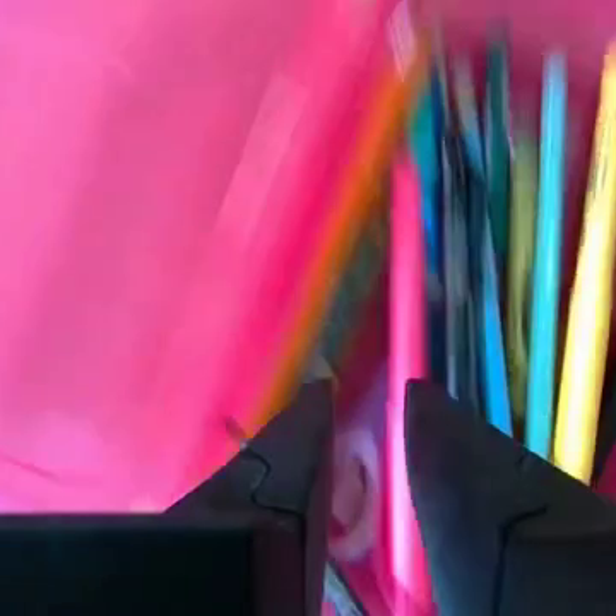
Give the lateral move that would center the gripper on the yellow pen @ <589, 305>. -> Approximately 2.6 inches to the right.
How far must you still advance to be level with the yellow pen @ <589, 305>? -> 2.1 inches in the pointing direction.
